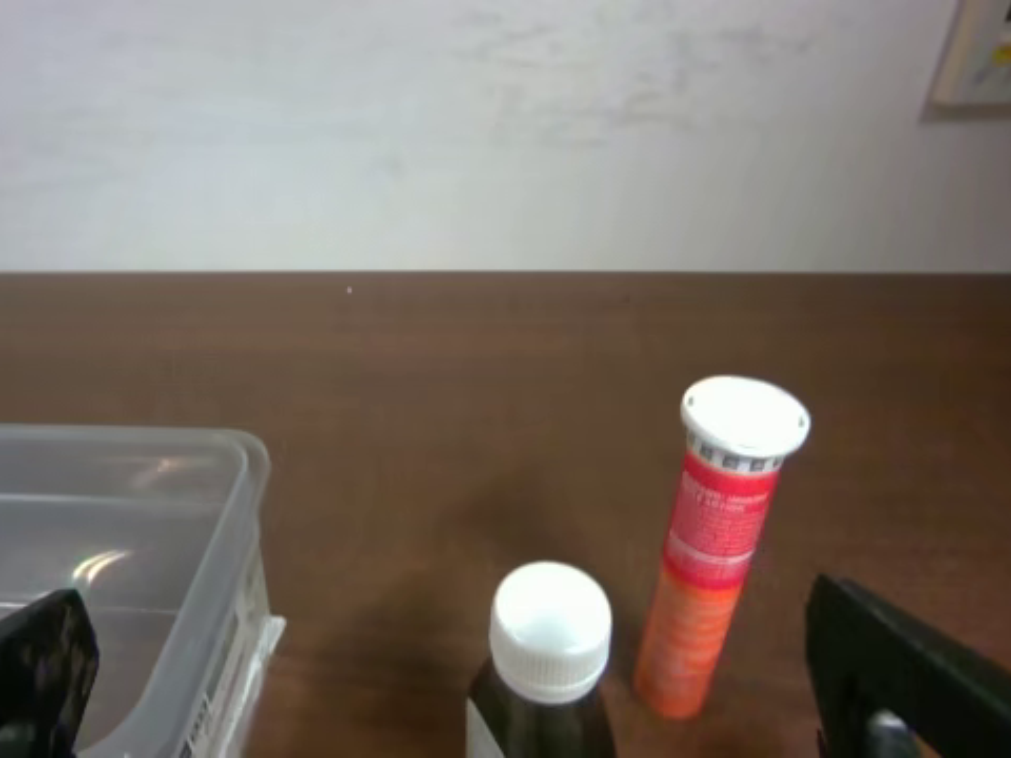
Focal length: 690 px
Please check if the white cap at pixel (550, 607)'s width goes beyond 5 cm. no
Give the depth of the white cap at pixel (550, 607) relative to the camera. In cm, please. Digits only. 16.4
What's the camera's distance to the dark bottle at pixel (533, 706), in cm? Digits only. 16.4
